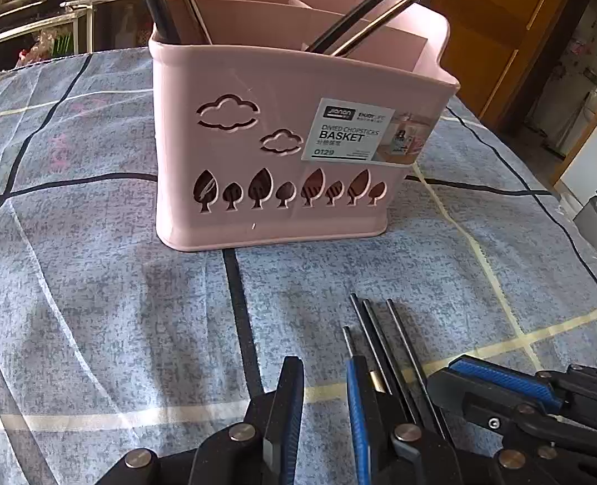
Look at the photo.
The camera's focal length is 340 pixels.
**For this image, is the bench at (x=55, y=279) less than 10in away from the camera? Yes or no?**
yes

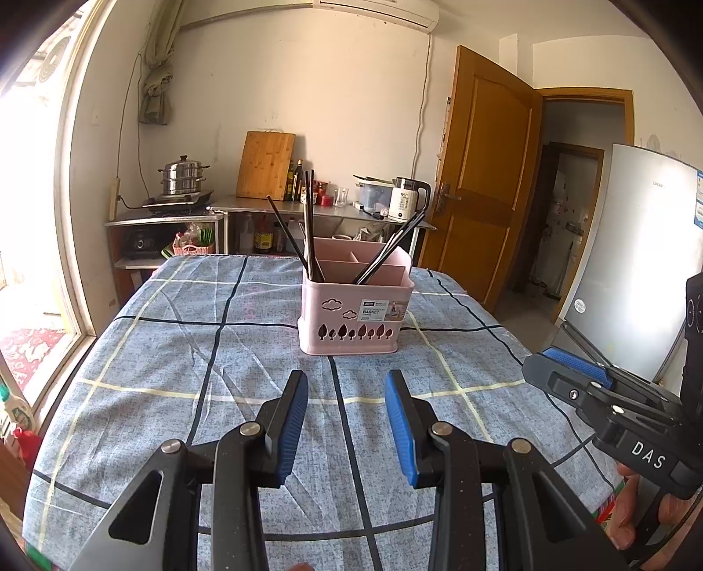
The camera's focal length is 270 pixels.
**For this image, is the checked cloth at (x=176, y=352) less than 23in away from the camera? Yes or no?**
yes

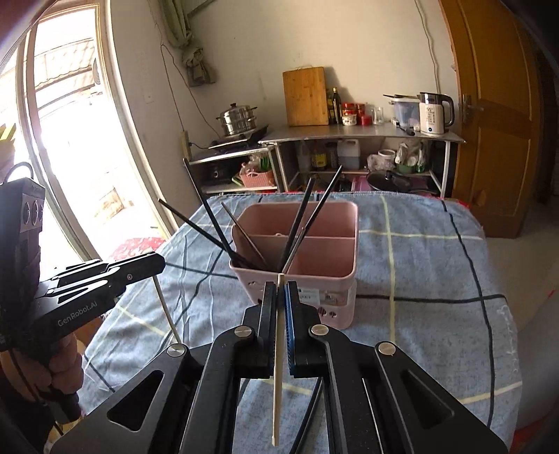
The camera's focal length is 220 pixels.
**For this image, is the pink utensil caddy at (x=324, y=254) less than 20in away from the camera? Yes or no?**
yes

